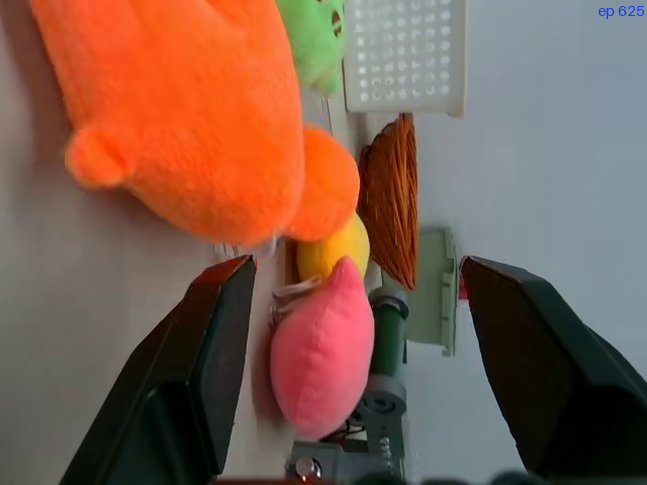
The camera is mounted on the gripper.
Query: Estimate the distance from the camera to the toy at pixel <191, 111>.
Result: around 103 mm
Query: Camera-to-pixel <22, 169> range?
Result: around 91 mm
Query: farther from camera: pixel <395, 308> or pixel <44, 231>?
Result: pixel <395, 308>
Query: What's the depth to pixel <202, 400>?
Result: around 63 mm
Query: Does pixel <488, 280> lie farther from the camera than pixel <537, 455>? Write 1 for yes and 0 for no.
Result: 1
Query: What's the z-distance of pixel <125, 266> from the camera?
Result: around 123 mm
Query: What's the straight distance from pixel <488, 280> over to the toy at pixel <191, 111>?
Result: around 85 mm
